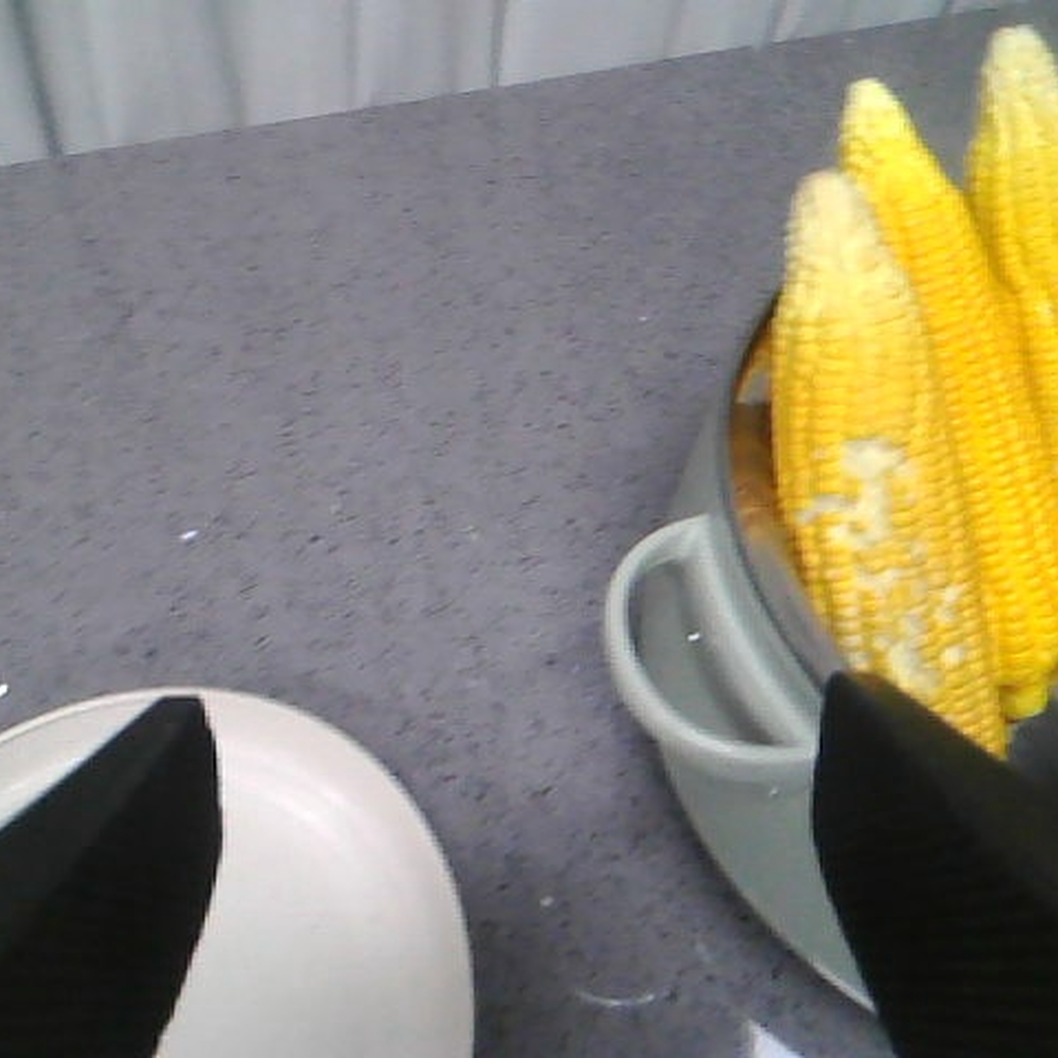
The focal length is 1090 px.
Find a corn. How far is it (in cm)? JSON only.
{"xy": [865, 463], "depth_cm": 28.4}
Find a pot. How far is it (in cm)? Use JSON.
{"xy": [724, 666], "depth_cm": 28.2}
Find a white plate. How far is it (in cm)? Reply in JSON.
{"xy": [331, 953], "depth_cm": 33.2}
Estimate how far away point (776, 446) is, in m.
0.300
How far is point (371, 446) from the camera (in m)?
0.463
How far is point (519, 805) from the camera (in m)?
0.371
